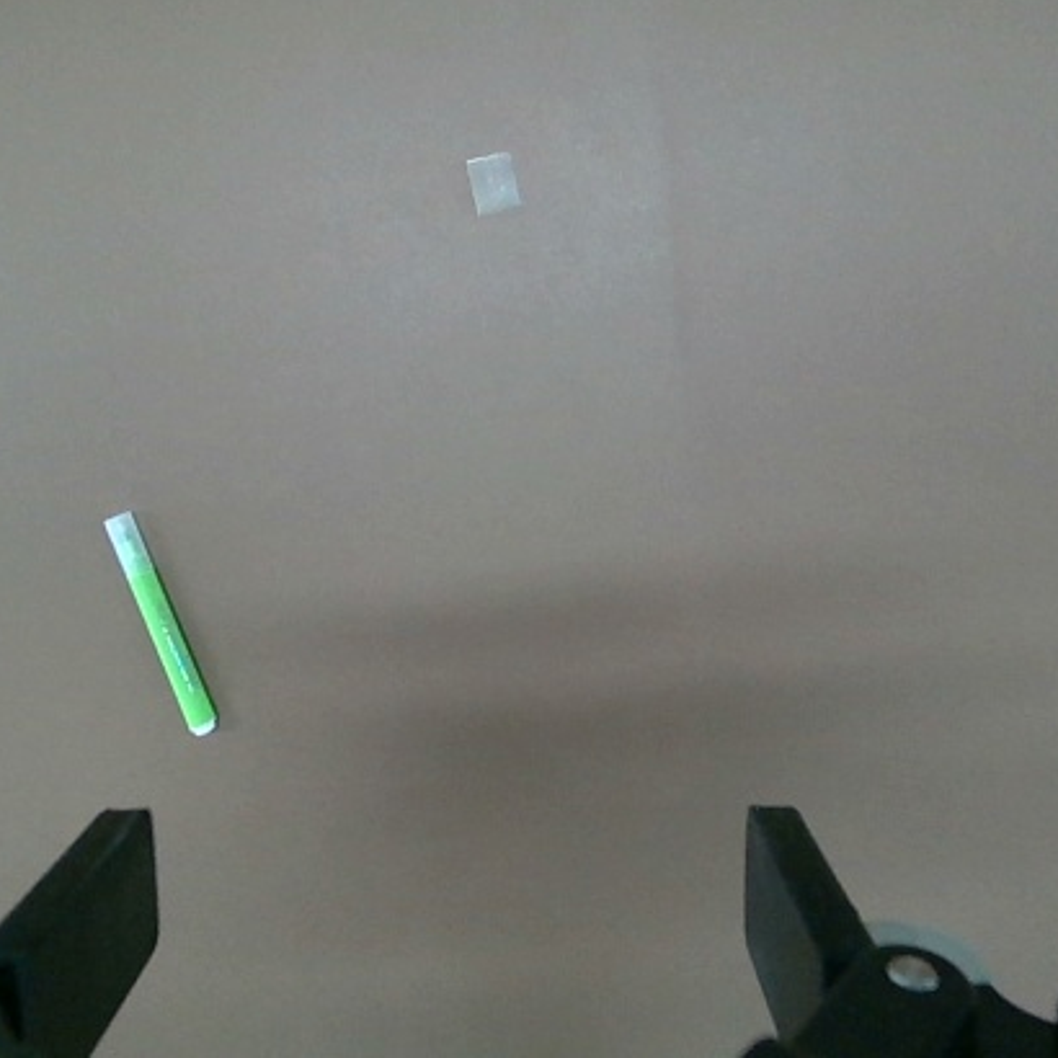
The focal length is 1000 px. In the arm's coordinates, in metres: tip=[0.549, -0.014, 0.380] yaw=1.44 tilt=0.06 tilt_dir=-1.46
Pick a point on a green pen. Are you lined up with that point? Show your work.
Green pen: at (156, 607)
Going straight down, the gripper lands at: (540, 491)
Offset right in the picture: about -0.216 m
Offset up in the picture: about -0.064 m
Picture right, in the arm's axes = (cos(yaw), sin(yaw)) = (cos(1.44), sin(1.44)) = (0.130, 0.991)
Picture up, in the arm's axes = (-sin(yaw), cos(yaw)) = (-0.991, 0.130)
Move = offset right * picture right + offset up * picture up = -0.216 * (0.130, 0.991) + (-0.064) * (-0.991, 0.130) = (0.035, -0.222) m
New position = tip + move = (0.549, -0.014) + (0.035, -0.222) = (0.584, -0.236) m
Distance to move = sqrt(0.035^2 + (-0.222)^2) = 0.225 m
Lined up (within 0.02 m)? 0.225 >= 0.02, so no
